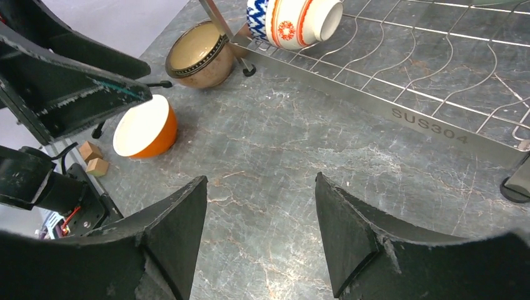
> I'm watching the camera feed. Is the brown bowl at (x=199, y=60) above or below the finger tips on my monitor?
The brown bowl at (x=199, y=60) appears above the finger tips in the frame.
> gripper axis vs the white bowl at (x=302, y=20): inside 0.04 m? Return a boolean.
False
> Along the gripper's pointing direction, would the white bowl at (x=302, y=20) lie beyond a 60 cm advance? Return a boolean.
False
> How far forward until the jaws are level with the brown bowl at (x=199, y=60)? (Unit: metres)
Roughly 0.296 m ahead of the tips.
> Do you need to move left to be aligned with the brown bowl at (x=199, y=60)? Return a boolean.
True
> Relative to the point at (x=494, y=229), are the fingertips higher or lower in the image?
In the image, the fingertips appear higher than the point at (x=494, y=229).
